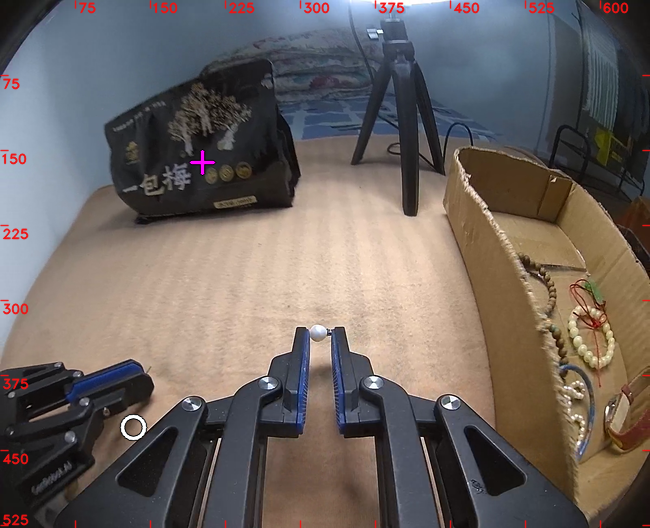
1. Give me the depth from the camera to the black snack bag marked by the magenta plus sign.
216 millimeters
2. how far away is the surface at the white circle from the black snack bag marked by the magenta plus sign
238 millimeters
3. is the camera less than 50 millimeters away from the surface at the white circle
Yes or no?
no
